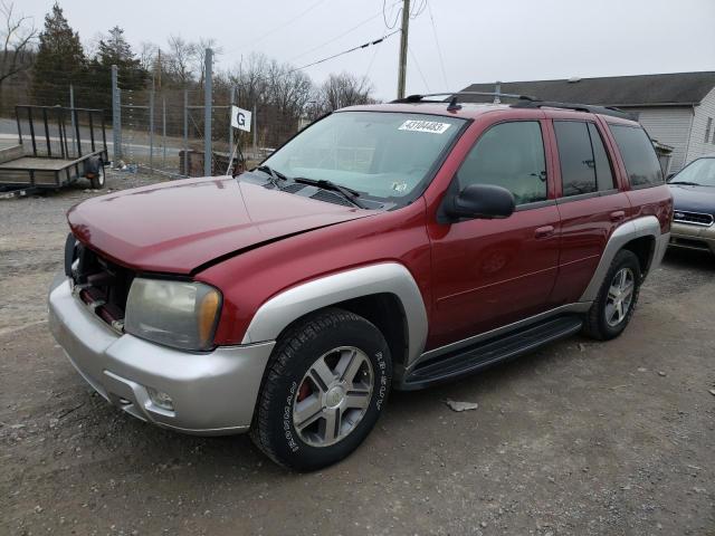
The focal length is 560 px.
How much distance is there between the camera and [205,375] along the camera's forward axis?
2.25 meters

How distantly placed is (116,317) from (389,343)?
139cm

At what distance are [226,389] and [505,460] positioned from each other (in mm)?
1624

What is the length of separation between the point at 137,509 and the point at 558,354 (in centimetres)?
336

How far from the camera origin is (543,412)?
3.62m

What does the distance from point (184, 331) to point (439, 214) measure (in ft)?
4.79

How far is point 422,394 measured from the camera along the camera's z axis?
3707 millimetres

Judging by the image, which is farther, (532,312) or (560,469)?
(532,312)

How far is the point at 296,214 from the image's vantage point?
9.20 feet

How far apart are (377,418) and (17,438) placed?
1860 millimetres

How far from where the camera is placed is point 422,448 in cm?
310

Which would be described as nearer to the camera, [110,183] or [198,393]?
[198,393]

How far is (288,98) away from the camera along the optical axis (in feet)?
111

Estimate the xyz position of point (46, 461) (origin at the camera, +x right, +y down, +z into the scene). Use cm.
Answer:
(-151, 94, 274)

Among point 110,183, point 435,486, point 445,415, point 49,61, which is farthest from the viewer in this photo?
point 49,61

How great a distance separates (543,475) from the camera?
2947 millimetres

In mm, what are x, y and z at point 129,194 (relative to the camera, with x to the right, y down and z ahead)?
(-1321, -423, 3262)

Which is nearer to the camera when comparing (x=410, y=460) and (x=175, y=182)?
(x=410, y=460)

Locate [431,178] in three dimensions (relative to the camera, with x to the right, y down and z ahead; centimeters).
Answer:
(41, -49, 309)

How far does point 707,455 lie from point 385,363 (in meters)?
1.99

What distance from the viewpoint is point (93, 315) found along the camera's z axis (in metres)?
2.74

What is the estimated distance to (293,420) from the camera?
2.61 metres

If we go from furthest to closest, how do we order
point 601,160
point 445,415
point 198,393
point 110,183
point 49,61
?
point 49,61, point 110,183, point 601,160, point 445,415, point 198,393
